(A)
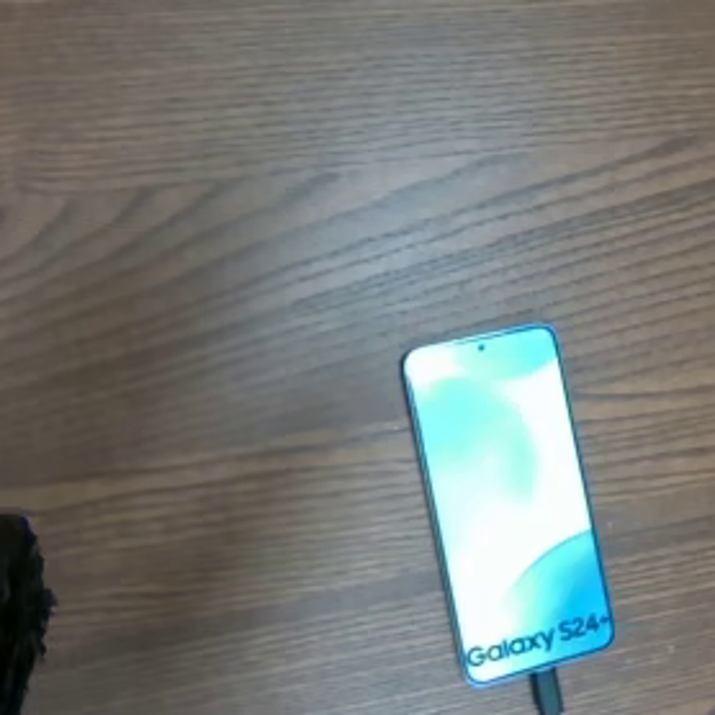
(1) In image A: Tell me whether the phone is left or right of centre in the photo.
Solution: right
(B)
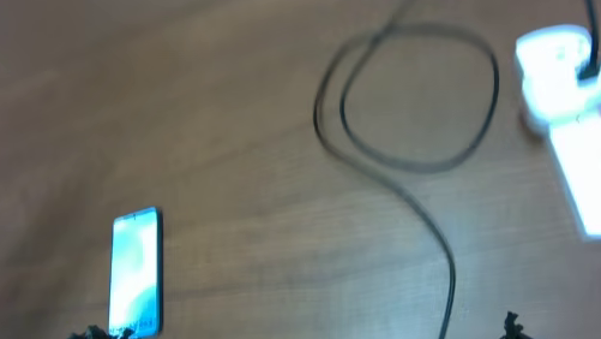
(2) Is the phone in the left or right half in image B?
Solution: left
